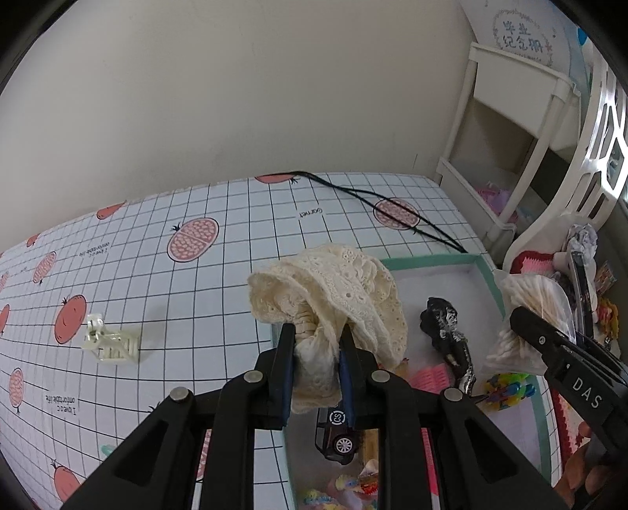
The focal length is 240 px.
Estimate the distance from the camera to the surface at x=377, y=183. (in centimeters) No need to be exact. -> 34
Please tell me the depth of the surface at x=134, y=308 as seen from the camera. (in centimeters) No need to be exact. -> 20
Say how far the surface at x=138, y=184 is from the surface at x=198, y=205. (in centimeters) No need to be exact. -> 21
Between the surface at x=224, y=238 and the surface at x=514, y=292, what's the distance, in centimeters? No need to be exact. -> 28
